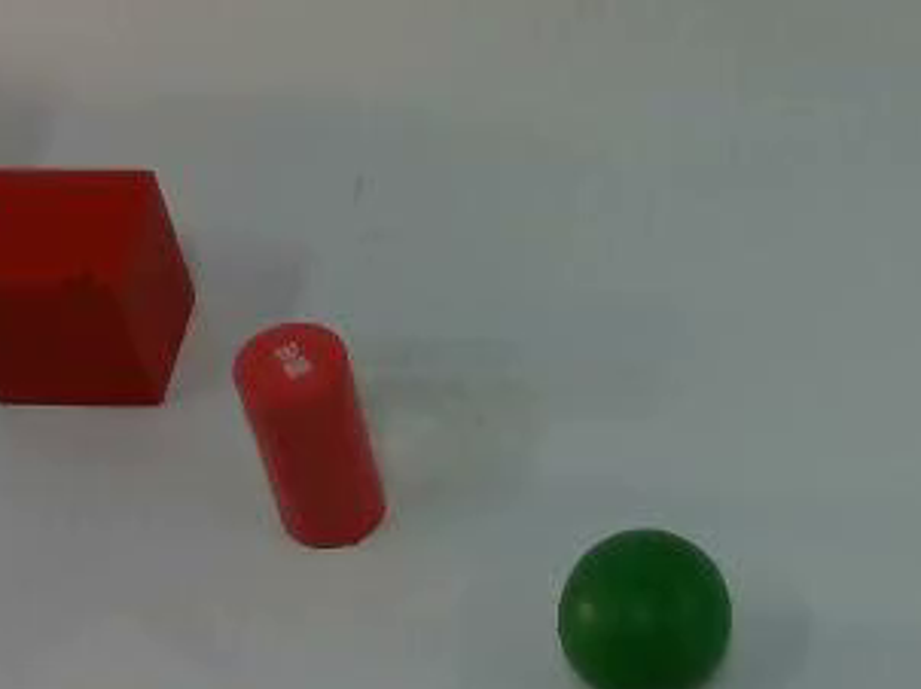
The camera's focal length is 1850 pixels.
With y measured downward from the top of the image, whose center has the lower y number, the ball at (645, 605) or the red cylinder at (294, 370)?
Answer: the red cylinder
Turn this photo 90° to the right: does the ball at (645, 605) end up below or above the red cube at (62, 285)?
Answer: below
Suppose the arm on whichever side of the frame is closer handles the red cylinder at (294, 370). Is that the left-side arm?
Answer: yes
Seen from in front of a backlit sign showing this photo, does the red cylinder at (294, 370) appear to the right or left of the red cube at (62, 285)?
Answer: right
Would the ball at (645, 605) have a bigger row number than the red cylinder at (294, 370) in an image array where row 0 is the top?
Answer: yes
